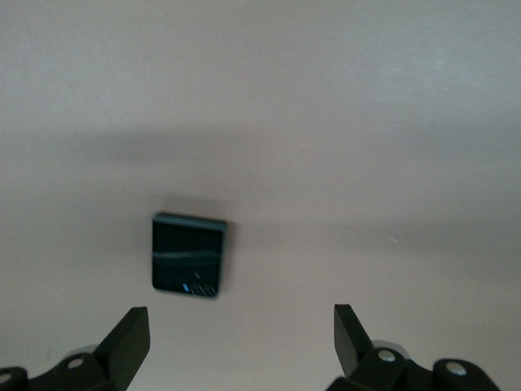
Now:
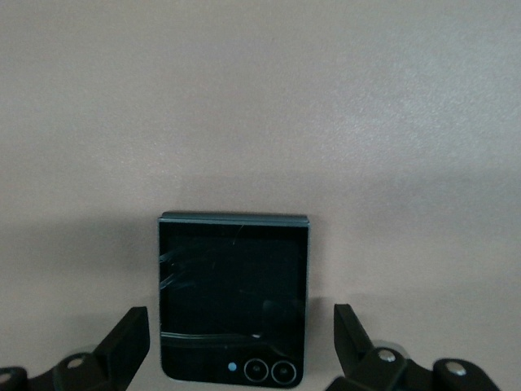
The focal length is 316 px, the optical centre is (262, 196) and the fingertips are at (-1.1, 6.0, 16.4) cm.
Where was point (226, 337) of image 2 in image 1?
[183, 272]
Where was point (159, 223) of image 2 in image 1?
[153, 222]
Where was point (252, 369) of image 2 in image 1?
[193, 287]
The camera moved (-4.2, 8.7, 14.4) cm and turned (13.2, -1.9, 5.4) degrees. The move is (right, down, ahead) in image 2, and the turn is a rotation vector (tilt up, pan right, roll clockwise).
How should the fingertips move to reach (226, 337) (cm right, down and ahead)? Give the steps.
In image 1: (183, 272)
Lens distortion: small
With the camera's turn undone = (183, 272) rotated by (-13.2, 1.9, -5.4) degrees = (199, 362)
Parallax in x = 199 - 226 = -27 px
Pixels from centre = 199 - 262 = -63 px
Depth = (focal length * move right - pixels from centre * move ahead) / parallax = (316 * (-4.2) - (-63) * 14.4) / (-27) = (-1327.2 - (-907.2)) / (-27) = -420 / (-27) = 15.6 cm
Right of the camera = (x - centre x) * depth / focal length = (226 - 262) * 15.6 / 316 = -1.8 cm
Down from the camera = (y - centre y) * depth / focal length = (337 - 196) * 15.6 / 316 = 7.0 cm
Offset = (right, down, depth) - fingertips = (-1.8, 7.0, 15.6) - (-1.1, 6.0, 16.4) = (-0.7, 1.0, -0.8) cm
Between the fingers? yes
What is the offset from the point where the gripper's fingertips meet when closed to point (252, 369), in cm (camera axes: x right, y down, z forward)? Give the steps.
In image 1: (193, 287)
Lens distortion: small
With the camera's turn undone = (193, 287) rotated by (-13.2, 1.9, -5.4) degrees = (211, 379)
Parallax in x = 211 - 252 = -41 px
Pixels from centre = 211 - 262 = -51 px
Depth = (focal length * move right - pixels from centre * move ahead) / parallax = (316 * (-4.2) - (-51) * 14.4) / (-41) = (-1327.2 - (-734.4)) / (-41) = -592.8 / (-41) = 14.5 cm
Right of the camera = (x - centre x) * depth / focal length = (252 - 262) * 14.5 / 316 = -0.5 cm
Down from the camera = (y - centre y) * depth / focal length = (369 - 196) * 14.5 / 316 = 7.9 cm
Offset = (right, down, depth) - fingertips = (-0.5, 7.9, 14.5) - (-1.1, 6.0, 16.4) = (0.6, 1.9, -1.9) cm
Between the fingers? maybe
